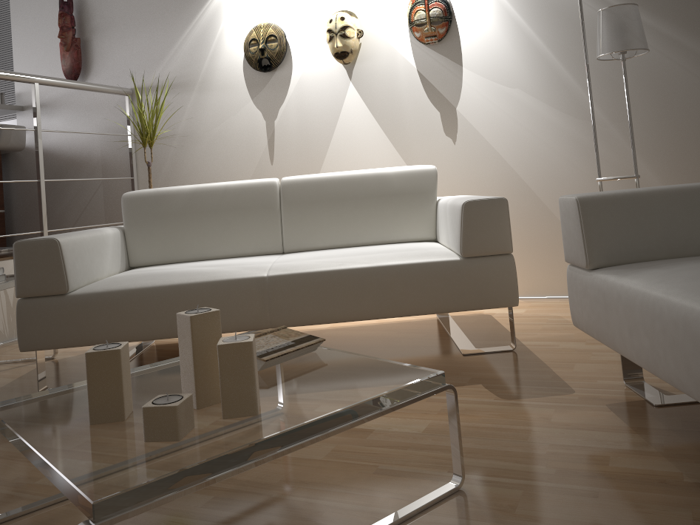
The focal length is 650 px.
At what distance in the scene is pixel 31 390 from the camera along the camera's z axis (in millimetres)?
2590

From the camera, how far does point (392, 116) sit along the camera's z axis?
3.64 meters

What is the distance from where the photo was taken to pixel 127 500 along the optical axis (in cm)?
100

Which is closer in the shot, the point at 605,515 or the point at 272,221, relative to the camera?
the point at 605,515

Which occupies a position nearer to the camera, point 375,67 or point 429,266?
point 429,266

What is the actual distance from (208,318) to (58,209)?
4027 mm

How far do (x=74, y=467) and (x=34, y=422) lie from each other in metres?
0.31

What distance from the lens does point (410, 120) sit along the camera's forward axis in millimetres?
3600

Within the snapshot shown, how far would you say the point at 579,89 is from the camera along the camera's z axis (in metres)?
3.20

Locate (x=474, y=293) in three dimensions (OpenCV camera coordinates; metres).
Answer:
(0.44, 0.10, 2.33)

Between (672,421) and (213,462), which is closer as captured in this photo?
(213,462)

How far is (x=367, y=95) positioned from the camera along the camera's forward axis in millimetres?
3688

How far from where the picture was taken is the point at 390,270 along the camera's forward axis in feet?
7.62

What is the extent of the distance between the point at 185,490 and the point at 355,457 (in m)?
0.69

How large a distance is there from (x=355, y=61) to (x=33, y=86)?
6.28 feet

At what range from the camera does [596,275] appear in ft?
5.67

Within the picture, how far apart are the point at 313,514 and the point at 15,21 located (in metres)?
4.86

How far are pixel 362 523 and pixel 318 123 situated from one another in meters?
2.82

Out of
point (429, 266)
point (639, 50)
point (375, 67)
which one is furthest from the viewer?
point (375, 67)

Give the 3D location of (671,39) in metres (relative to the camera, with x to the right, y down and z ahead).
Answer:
(1.56, -1.07, 2.99)

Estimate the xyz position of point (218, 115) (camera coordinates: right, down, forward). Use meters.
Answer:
(-0.86, -0.95, 4.15)

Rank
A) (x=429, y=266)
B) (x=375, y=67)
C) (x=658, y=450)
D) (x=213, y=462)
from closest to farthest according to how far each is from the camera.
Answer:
(x=213, y=462) → (x=658, y=450) → (x=429, y=266) → (x=375, y=67)

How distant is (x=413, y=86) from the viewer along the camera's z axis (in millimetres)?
3564
